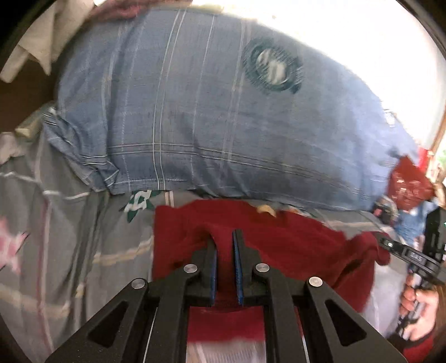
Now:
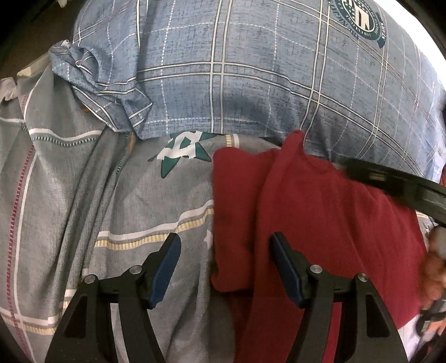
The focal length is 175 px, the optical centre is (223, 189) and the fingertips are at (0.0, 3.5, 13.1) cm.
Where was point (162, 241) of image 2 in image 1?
[130, 259]
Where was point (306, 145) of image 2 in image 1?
[226, 189]
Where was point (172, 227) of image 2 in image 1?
[135, 251]
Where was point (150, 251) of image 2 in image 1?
[124, 265]
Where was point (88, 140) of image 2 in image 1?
[82, 199]
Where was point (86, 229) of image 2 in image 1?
[87, 252]
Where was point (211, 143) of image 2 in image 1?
[156, 199]
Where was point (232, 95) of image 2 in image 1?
[167, 165]
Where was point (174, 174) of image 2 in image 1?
[134, 220]
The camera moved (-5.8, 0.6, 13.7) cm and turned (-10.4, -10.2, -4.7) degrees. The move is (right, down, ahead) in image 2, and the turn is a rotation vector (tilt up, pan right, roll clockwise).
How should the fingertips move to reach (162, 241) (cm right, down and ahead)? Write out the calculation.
In image 1: (130, 259)
Lens distortion: too large to triangulate
Depth ≈ 14.8 cm
Right of the camera ≈ -5.5 cm
Down from the camera ≈ 4.7 cm
From the fingertips = (right, down, depth) − fingertips = (-5.5, 4.7, 14.8) − (0.0, 3.5, 13.1) = (-5.5, 1.2, 1.7) cm
Between the fingers? no
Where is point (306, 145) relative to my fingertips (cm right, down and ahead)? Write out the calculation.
In image 1: (226, 189)
Lens distortion: too large to triangulate
Depth ≈ 26.2 cm
Right of the camera ≈ 13.9 cm
Down from the camera ≈ -7.3 cm
From the fingertips = (right, down, depth) − fingertips = (13.9, -7.3, 26.2) − (0.0, 3.5, 13.1) = (13.9, -10.8, 13.1) cm
Between the fingers? no
